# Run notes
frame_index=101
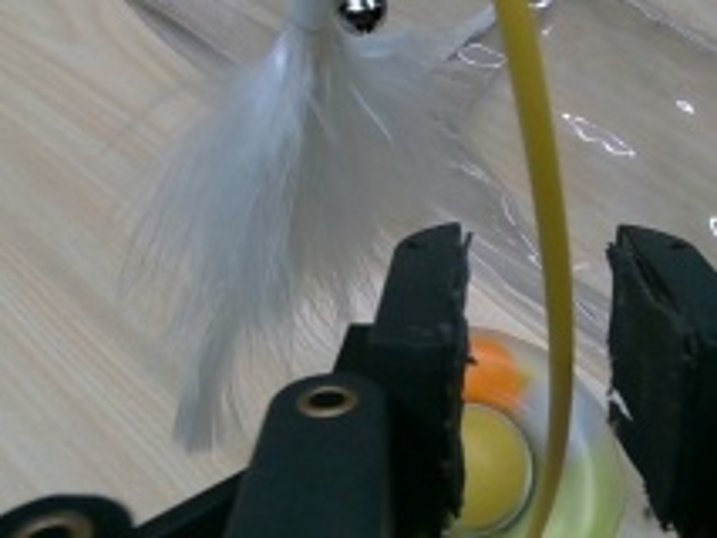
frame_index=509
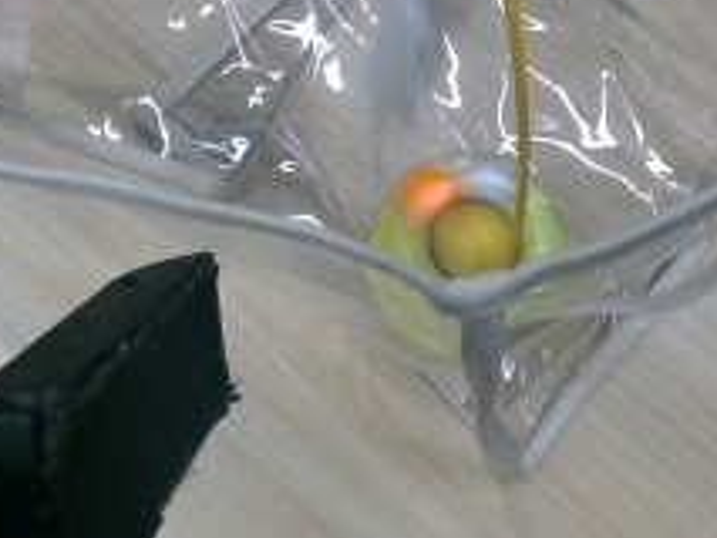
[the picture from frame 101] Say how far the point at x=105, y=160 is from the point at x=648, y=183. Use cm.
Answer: 23.6
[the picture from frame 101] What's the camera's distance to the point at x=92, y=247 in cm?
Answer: 30.4
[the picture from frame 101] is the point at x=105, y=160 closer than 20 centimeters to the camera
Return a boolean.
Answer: False
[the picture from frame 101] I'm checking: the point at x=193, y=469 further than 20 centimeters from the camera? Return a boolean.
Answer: True
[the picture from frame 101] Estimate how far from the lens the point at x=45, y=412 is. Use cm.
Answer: 26.7
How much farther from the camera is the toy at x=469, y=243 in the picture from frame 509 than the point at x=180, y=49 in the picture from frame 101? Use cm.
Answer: 4.2
